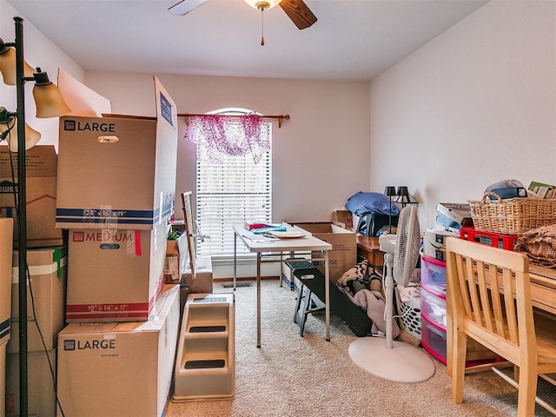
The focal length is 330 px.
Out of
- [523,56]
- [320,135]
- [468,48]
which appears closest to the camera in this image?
[523,56]

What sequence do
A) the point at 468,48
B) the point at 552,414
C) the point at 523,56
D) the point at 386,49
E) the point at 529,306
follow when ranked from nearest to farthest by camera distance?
the point at 529,306 → the point at 552,414 → the point at 523,56 → the point at 468,48 → the point at 386,49

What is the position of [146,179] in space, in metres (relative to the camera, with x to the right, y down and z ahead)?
(-0.64, -0.14, 1.59)

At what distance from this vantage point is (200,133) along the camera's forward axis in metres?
4.05

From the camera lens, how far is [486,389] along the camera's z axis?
192cm

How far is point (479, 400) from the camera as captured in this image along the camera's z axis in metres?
1.82

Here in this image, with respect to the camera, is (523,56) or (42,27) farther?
(42,27)

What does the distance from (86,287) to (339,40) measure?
2.95 m

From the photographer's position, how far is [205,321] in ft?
7.11

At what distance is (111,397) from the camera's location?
1.50 m

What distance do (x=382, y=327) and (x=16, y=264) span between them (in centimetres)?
244

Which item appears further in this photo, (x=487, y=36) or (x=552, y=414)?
(x=487, y=36)

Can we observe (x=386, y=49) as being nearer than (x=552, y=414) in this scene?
No

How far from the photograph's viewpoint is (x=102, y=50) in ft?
11.0

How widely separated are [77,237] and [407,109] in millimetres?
3405

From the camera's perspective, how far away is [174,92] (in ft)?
13.4

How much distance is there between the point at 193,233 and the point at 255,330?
107cm

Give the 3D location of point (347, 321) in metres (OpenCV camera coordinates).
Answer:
(0.55, 0.90, 2.61)

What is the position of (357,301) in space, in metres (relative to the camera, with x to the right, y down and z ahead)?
(0.70, 0.81, 2.88)

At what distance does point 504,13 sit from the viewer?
2.39 metres

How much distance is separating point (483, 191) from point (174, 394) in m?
2.64

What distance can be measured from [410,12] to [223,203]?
9.45 feet

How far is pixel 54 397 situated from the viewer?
1496 mm
